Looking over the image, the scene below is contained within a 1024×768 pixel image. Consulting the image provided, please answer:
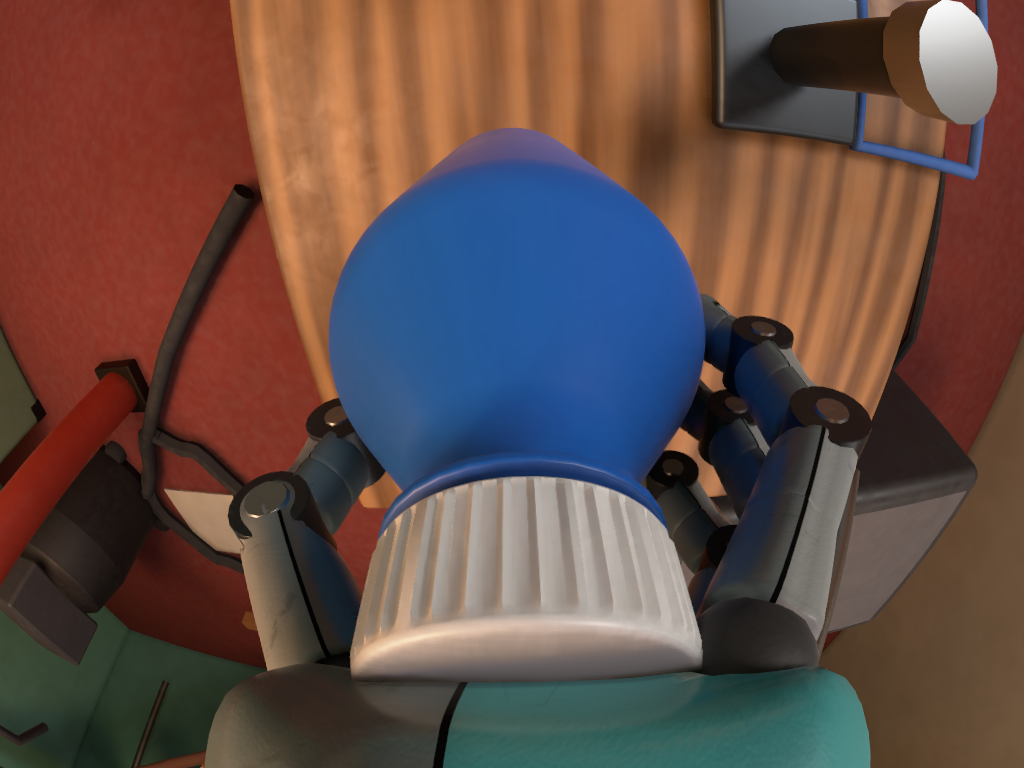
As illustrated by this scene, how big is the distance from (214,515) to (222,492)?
0.205 meters

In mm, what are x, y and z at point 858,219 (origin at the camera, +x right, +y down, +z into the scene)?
(344, -163, 371)

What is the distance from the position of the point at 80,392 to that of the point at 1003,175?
3.739 meters

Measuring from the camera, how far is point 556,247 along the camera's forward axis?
0.067 metres

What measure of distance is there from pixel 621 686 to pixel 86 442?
187.6 cm

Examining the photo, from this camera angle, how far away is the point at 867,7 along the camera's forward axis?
0.243m

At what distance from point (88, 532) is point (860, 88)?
250.6 cm

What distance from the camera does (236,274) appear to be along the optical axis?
1252 millimetres

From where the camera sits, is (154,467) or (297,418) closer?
(297,418)

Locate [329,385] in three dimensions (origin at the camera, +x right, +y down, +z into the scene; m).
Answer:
(-0.202, 0.002, 0.506)

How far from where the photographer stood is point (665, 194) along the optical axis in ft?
1.244

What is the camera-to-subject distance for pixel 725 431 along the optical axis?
0.310 feet

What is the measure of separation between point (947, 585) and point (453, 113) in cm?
292.4

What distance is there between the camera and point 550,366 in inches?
2.38

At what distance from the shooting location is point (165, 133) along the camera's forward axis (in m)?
0.993

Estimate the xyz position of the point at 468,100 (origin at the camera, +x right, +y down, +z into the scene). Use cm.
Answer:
(-3.5, -22.9, 34.1)

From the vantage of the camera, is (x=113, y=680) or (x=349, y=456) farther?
(x=113, y=680)

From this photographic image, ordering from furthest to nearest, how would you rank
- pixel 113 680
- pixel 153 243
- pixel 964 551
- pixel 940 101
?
1. pixel 113 680
2. pixel 964 551
3. pixel 153 243
4. pixel 940 101

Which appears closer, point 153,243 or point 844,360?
point 844,360

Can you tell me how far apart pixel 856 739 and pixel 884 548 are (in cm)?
98.0

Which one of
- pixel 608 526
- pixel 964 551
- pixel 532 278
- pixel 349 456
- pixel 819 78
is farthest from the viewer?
pixel 964 551

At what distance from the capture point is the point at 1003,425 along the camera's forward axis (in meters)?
1.342

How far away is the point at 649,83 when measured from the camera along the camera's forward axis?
1.069 ft
